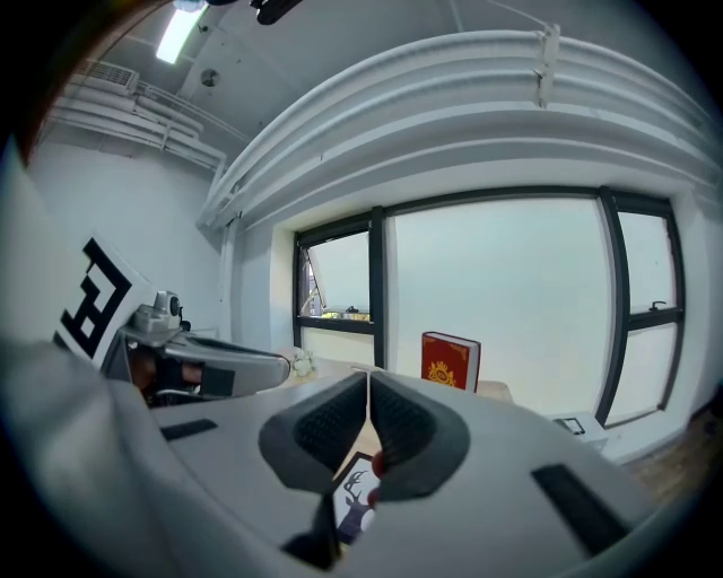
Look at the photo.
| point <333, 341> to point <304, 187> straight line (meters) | 1.3 |
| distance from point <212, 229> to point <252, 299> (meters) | 1.1 |
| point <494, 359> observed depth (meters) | 0.9 |
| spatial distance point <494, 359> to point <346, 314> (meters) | 1.2 |
